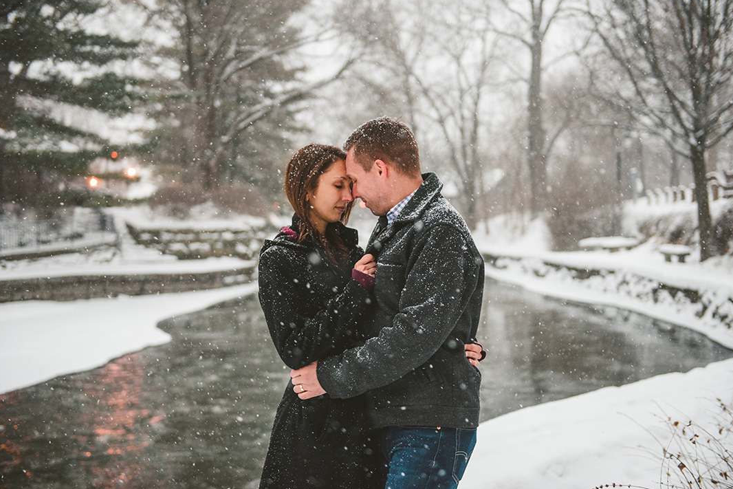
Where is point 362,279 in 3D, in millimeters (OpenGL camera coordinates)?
(-17, -137, -1892)

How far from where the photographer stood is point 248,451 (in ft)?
14.7

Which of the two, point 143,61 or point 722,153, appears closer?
point 143,61

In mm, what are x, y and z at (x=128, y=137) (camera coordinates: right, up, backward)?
(-9487, 4270, -19348)

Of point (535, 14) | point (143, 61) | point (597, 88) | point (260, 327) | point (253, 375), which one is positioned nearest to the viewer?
point (253, 375)

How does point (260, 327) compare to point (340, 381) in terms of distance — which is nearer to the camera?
point (340, 381)

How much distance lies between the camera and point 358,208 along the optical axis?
4165 cm

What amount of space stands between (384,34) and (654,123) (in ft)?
42.1

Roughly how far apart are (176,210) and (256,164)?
21.9 ft

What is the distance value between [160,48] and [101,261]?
10172 millimetres

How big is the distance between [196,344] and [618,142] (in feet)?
56.2

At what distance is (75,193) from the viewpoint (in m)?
16.3

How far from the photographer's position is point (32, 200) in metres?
16.7

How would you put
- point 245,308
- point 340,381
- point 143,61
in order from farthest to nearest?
1. point 143,61
2. point 245,308
3. point 340,381

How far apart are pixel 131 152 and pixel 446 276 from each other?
59.0 feet

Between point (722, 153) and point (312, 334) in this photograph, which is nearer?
point (312, 334)

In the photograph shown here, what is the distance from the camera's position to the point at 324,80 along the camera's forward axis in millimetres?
21121

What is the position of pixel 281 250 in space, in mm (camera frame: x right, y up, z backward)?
(-345, -25, -1978)

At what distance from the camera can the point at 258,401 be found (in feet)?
18.8

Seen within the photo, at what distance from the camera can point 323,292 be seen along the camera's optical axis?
203cm

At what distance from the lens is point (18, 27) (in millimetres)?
14701

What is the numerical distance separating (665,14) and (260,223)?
15585mm

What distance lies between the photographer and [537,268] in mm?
17299
